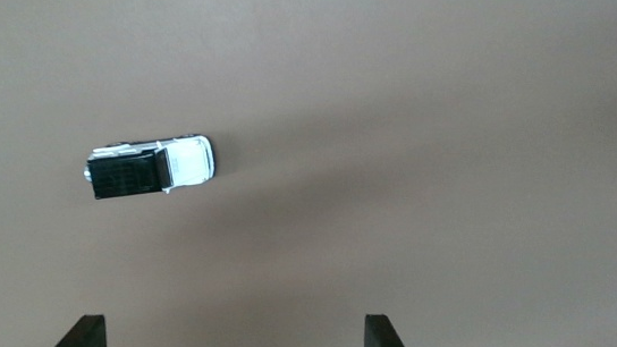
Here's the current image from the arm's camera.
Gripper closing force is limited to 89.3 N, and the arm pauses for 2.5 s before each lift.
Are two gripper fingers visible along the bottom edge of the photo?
Yes, two are visible.
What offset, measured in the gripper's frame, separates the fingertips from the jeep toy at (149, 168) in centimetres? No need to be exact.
left by 11; up by 3; forward by 28
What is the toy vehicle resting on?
A plain, flat surface
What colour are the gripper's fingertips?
The gripper's fingertips are black.
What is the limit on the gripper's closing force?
89.3 N
